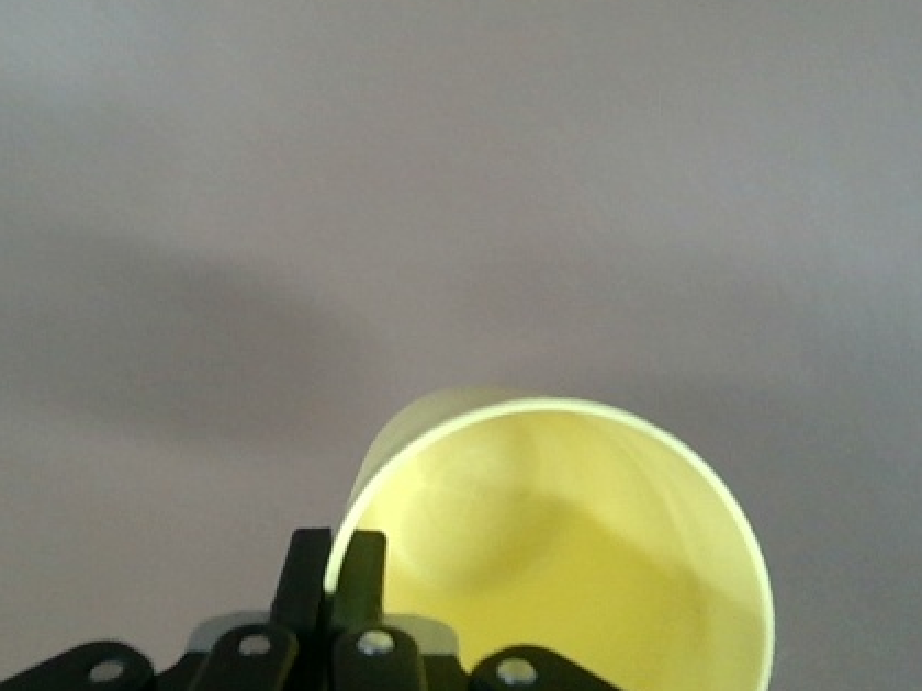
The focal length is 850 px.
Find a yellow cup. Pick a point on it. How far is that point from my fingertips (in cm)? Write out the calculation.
Where the fingertips would meet: at (335, 613), depth: about 16.4 cm
Yellow cup: at (549, 523), depth: about 21.7 cm
Ahead = object depth - fingertip depth = 21.7 - 16.4 = 5.3 cm
Right of the fingertips: about 5.1 cm
Down from the fingertips: about -0.3 cm
Distance = sqrt(ahead^2 + right^2 + down^2) = sqrt(5.3^2 + 5.1^2 + (-0.3)^2) = 7.4 cm
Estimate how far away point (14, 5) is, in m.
0.32
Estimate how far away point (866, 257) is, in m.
0.32
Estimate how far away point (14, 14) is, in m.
0.32
